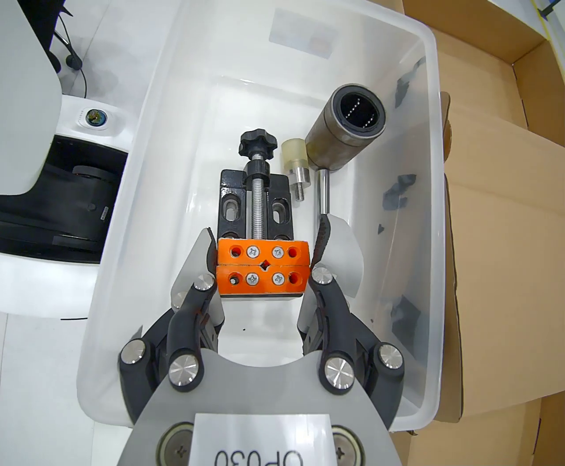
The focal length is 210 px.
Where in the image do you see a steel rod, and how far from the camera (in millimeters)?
(324,194), 221 millimeters

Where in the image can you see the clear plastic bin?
[434, 185]

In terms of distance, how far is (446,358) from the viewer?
12.0cm

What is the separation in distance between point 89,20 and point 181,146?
124.4 centimetres

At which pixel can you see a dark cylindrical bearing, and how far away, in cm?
(347, 128), 16.1 cm

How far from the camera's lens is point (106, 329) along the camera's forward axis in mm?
104

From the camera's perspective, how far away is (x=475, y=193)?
8.40 inches

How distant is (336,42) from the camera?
0.598ft

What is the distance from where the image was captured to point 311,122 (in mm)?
239

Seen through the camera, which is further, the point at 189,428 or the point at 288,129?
the point at 288,129

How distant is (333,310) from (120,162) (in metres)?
0.689

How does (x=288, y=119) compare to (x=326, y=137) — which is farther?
(x=288, y=119)

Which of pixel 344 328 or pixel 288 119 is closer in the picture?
pixel 344 328

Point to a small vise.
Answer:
(261, 265)

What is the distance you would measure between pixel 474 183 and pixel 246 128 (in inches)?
9.92

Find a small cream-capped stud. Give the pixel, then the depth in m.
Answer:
(295, 160), 0.205 m

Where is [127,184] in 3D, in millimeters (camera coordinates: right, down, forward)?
(-78, -22, 115)

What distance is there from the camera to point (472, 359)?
16.8 centimetres

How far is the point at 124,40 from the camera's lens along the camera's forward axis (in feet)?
2.700

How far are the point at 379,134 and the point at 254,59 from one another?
0.151m

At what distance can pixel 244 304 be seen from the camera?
198mm

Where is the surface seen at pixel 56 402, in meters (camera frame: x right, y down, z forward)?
(-0.522, 0.430, 0.468)
